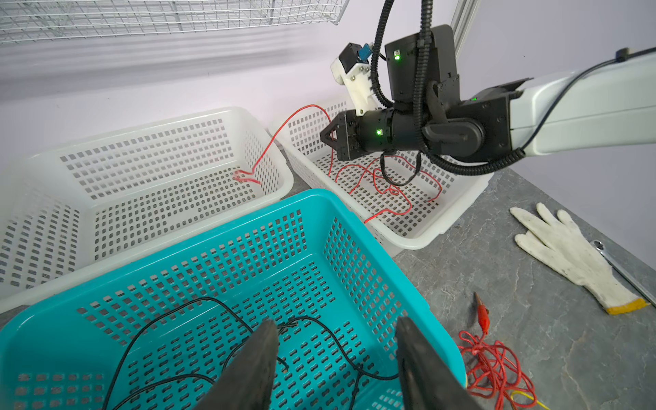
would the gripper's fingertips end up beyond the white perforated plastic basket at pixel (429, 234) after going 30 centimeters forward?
yes

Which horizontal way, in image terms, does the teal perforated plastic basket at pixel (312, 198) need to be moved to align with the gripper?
right

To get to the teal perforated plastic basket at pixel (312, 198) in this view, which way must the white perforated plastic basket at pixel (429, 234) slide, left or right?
left

